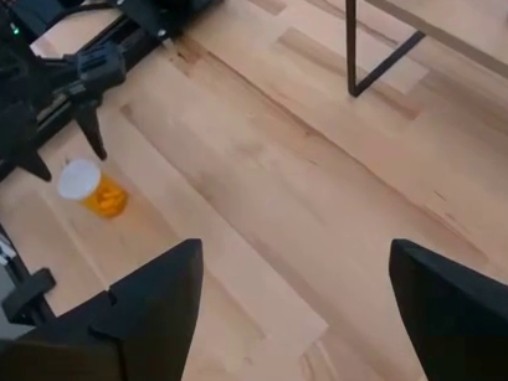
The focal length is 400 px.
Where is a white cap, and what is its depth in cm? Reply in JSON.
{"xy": [80, 180], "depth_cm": 40.5}
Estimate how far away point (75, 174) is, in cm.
40.9
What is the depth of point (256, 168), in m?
0.440
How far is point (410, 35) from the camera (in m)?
0.465
